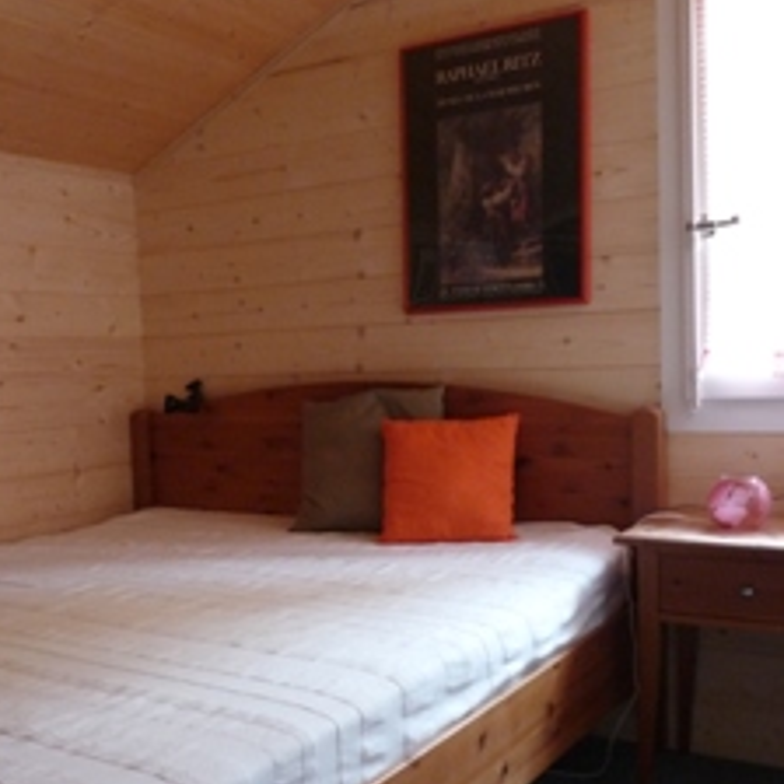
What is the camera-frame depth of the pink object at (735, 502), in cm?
243.9
